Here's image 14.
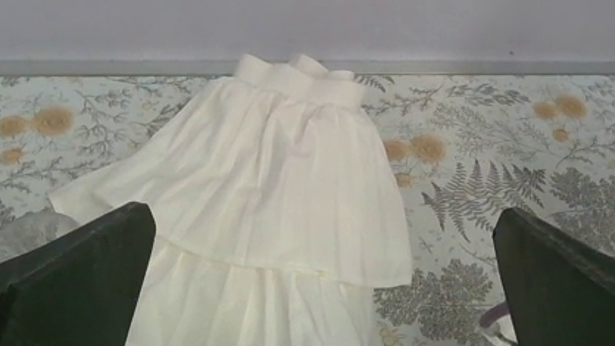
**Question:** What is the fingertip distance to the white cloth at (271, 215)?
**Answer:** 36 centimeters

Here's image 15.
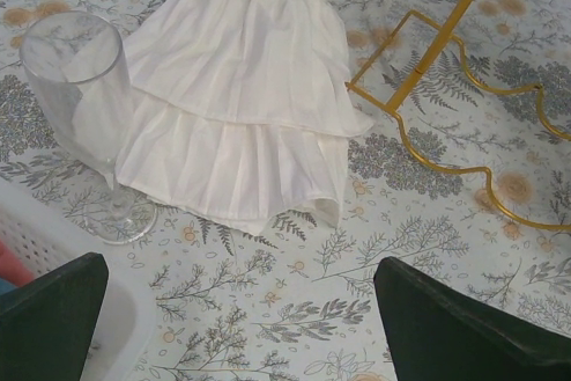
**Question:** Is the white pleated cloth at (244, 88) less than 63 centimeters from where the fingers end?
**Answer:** Yep

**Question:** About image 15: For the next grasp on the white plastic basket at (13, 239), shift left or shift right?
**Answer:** Left

